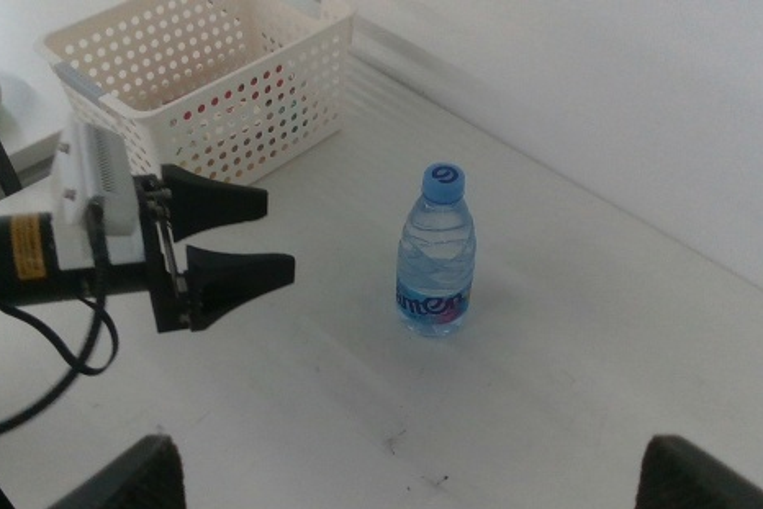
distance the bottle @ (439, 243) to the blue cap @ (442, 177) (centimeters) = 5
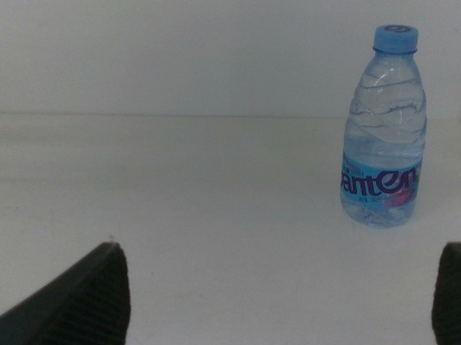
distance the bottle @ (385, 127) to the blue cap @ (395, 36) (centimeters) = 7
